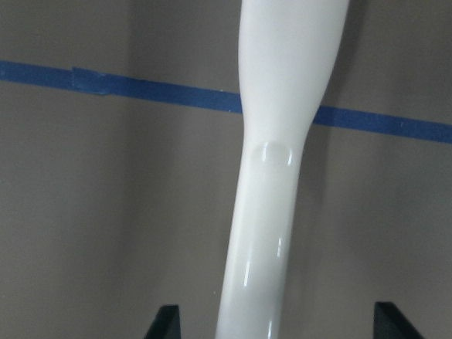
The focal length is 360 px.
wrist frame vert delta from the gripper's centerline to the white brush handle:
11.2 centimeters up
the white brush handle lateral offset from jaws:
0.2 centimeters right
